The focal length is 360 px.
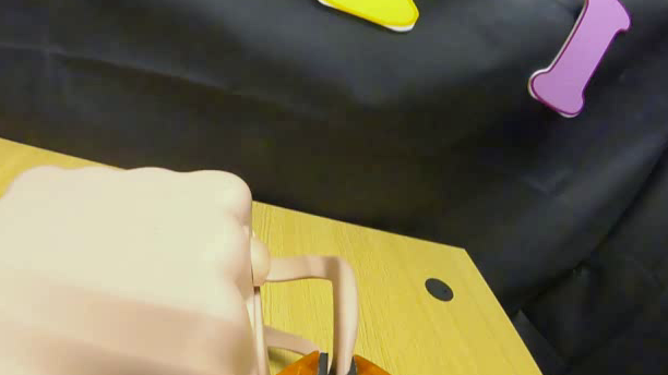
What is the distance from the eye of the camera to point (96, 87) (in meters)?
0.375

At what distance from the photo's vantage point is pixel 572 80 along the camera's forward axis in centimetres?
46.0

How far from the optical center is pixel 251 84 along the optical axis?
41.5cm

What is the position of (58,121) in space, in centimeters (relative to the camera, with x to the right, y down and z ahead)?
(-40.9, -12.1, 38.5)

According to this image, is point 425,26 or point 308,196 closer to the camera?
point 425,26

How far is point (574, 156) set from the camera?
549 mm

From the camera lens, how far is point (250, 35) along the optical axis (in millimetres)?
379

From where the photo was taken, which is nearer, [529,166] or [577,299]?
[529,166]

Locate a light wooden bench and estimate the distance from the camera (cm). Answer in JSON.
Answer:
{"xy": [455, 361], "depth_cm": 36.6}

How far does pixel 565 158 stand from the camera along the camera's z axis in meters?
0.550

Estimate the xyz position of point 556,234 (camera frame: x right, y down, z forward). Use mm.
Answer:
(474, 107, 623)

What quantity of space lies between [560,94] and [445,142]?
234 millimetres

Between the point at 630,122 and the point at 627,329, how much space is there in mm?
565

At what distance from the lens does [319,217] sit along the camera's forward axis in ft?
1.777

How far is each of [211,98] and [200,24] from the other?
4.45 inches

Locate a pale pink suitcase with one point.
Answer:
(84, 328)

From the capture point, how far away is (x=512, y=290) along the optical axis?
0.692m

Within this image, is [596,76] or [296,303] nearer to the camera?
[296,303]

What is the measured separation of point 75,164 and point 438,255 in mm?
620

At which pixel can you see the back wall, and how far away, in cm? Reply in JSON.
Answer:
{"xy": [324, 99], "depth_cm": 43.9}
